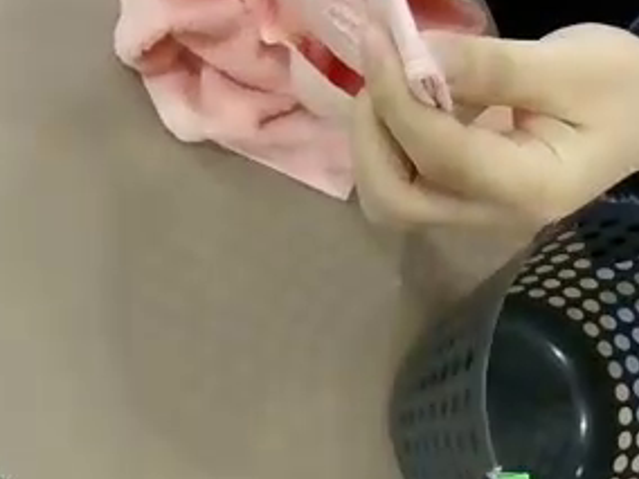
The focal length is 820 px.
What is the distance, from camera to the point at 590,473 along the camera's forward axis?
2.118 ft

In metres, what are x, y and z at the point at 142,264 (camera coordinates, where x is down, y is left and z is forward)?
(0.018, 0.131, 0.597)

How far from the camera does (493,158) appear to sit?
287 millimetres

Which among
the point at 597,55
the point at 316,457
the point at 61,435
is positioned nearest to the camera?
the point at 597,55

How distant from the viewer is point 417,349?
61.1 cm

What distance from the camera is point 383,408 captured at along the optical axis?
625 mm

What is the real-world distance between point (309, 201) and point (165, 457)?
9.16 inches

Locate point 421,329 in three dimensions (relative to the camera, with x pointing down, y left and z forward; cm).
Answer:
(7.2, -8.4, 65.4)

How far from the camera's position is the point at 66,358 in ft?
1.83

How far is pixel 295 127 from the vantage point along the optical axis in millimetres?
664

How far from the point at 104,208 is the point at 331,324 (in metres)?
0.20

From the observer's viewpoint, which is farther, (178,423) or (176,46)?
(176,46)

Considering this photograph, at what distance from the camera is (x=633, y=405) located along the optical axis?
625 mm

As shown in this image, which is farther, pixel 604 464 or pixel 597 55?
pixel 604 464

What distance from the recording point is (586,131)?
29.7cm

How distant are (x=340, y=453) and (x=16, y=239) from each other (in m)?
0.29

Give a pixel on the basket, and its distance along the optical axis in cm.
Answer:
(599, 390), 65.6 cm

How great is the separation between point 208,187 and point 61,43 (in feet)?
0.56
